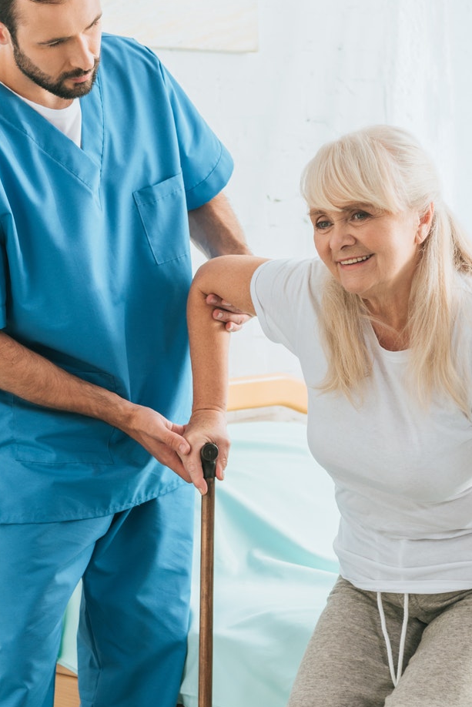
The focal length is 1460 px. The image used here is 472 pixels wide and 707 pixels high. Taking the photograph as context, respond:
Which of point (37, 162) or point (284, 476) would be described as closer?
point (37, 162)

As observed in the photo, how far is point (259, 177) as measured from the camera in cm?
298

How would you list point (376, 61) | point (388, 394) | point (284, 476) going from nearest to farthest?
point (388, 394) < point (284, 476) < point (376, 61)

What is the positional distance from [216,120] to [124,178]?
825 millimetres

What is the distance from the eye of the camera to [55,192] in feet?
6.62

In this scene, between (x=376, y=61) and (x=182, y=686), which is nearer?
(x=182, y=686)

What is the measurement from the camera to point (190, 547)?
2.20 m

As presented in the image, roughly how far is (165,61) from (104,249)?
0.85 metres

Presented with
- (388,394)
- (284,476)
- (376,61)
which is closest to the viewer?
(388,394)

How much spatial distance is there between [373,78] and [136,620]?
151cm

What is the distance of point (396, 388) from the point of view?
191cm

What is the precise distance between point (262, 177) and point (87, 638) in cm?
116

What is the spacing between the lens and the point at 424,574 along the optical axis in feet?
6.42

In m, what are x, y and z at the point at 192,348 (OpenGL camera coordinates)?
(-0.06, 0.01, -2.13)

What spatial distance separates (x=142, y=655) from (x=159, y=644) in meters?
0.03

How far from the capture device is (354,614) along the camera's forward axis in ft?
6.57

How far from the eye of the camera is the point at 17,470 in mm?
2023

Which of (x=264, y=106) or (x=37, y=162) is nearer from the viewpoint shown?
(x=37, y=162)

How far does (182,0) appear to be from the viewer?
279 centimetres

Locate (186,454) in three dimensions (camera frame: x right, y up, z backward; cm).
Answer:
(-7, -14, -202)

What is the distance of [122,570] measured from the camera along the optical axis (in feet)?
7.02

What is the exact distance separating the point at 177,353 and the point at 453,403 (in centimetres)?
49

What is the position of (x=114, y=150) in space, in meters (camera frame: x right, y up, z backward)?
(-0.17, 0.29, -2.10)
